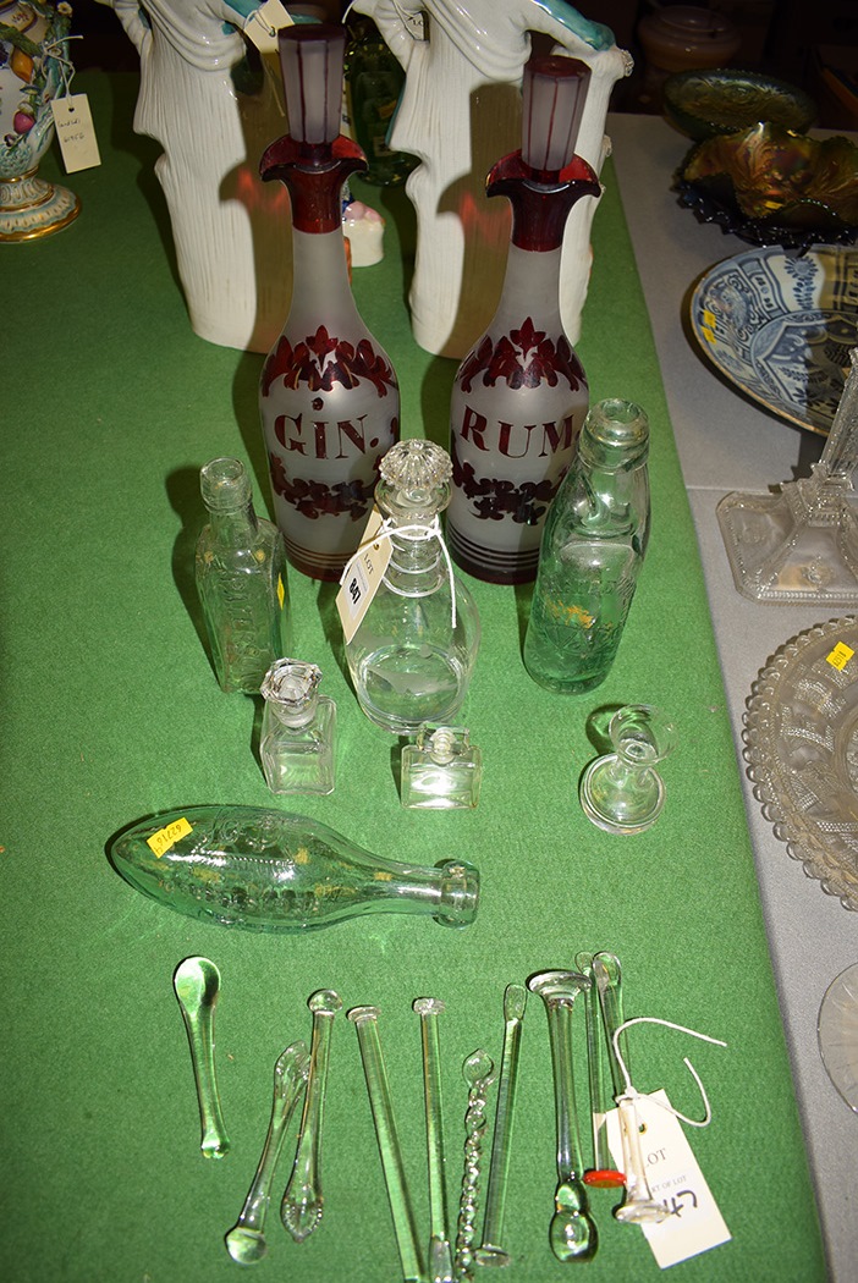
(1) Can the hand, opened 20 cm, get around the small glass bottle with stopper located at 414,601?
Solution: yep
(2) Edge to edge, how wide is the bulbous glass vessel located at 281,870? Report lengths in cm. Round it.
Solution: 7 cm
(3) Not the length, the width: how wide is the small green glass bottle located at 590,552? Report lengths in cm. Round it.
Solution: 6 cm
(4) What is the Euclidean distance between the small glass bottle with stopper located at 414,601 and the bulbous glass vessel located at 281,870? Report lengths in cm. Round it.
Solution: 18 cm
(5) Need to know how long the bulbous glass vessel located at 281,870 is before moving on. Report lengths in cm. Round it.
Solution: 21 cm
